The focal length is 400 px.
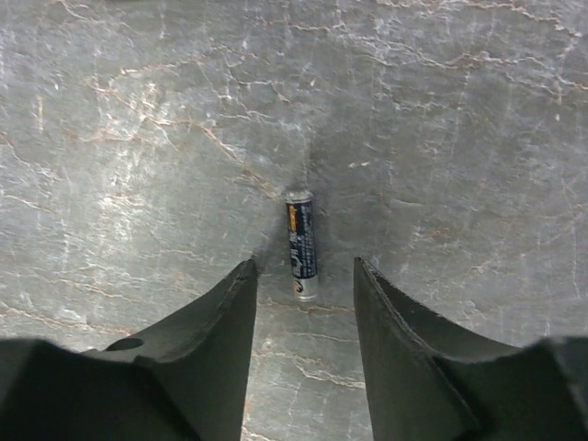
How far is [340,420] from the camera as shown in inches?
6.86

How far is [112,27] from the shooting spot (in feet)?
0.437

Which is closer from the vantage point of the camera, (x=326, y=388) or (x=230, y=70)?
(x=230, y=70)

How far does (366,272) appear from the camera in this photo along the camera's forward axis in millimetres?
124

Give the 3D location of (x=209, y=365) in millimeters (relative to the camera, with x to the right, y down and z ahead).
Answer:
(-16, 27, 73)

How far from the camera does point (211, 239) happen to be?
0.152m

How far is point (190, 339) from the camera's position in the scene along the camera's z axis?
0.250 feet

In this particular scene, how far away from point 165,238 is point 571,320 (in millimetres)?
170

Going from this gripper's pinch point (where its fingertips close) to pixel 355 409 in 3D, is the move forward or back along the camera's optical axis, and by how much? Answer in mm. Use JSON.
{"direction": "forward", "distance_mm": 23}

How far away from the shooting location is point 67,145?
143mm

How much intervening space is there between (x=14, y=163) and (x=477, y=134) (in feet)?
0.550

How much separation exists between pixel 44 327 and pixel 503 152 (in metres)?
0.191

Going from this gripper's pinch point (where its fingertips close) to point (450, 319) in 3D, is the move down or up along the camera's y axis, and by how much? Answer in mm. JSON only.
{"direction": "down", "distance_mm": 23}

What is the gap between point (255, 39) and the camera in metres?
0.135

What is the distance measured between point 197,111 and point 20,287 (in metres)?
0.098

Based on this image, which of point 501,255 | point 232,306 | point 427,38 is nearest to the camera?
point 232,306

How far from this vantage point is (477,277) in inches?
6.19

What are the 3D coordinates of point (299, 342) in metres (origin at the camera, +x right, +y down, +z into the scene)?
(0.003, 0.050, 0.164)

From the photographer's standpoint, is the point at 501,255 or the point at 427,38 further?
the point at 501,255

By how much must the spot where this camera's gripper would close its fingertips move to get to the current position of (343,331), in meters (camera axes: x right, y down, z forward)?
(0.016, 0.028, 0.014)

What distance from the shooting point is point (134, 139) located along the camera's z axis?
143mm

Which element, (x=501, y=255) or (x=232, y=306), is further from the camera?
(x=501, y=255)

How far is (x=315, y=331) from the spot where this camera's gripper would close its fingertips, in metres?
0.031

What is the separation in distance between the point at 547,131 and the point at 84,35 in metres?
0.166

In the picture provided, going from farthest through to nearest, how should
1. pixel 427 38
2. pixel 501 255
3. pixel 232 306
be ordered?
1. pixel 501 255
2. pixel 427 38
3. pixel 232 306

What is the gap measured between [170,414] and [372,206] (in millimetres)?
109

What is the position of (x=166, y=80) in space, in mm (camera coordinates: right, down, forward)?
(-44, -48, 138)
